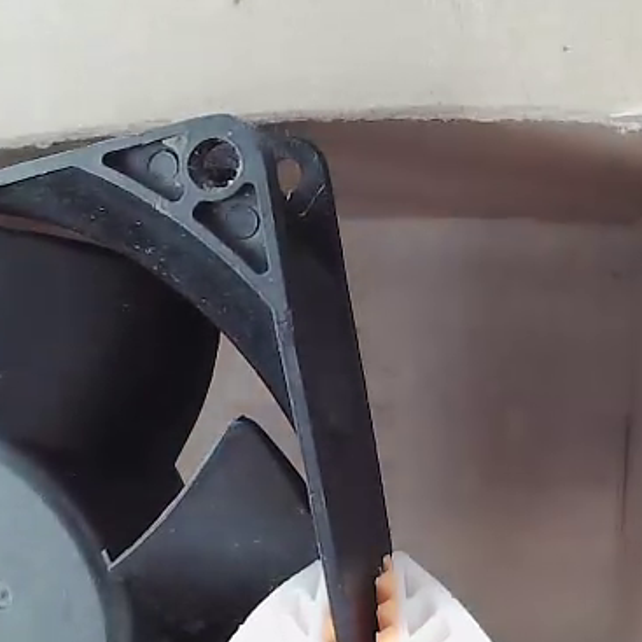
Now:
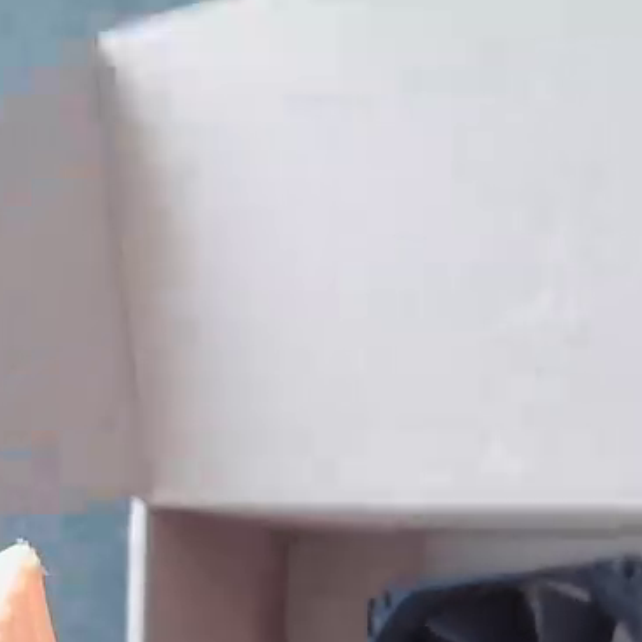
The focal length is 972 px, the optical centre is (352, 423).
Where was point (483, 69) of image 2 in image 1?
out of view
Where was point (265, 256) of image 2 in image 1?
out of view
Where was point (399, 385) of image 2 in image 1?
out of view
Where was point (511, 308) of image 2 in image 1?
out of view
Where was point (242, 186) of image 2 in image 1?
out of view
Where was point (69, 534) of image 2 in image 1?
out of view
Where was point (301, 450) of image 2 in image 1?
out of view
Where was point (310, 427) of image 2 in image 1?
out of view
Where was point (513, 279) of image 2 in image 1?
out of view
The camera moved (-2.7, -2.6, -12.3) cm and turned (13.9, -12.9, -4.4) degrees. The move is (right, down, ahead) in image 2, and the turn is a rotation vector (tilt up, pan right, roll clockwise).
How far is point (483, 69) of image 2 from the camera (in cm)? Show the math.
Same point in image 1: out of view, so can't triangulate
Estimated depth: about 20.8 cm
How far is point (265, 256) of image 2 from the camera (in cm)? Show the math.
Same point in image 1: out of view, so can't triangulate
Estimated depth: about 24.2 cm
